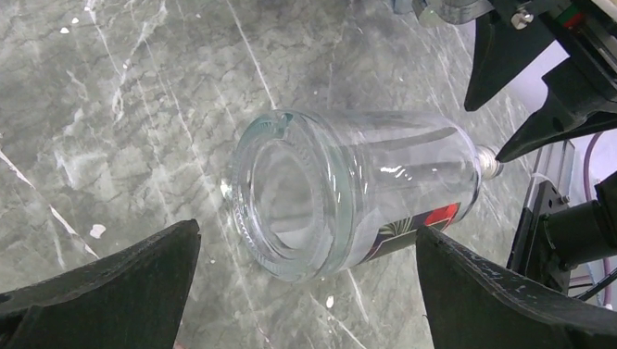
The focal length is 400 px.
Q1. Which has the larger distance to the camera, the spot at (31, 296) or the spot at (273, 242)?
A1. the spot at (273, 242)

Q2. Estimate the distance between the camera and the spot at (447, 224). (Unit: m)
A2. approximately 0.25 metres

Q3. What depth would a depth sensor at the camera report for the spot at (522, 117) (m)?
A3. approximately 0.59 metres

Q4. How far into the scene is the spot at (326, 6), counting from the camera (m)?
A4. approximately 0.41 metres

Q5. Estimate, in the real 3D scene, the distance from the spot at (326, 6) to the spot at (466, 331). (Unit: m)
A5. approximately 0.38 metres

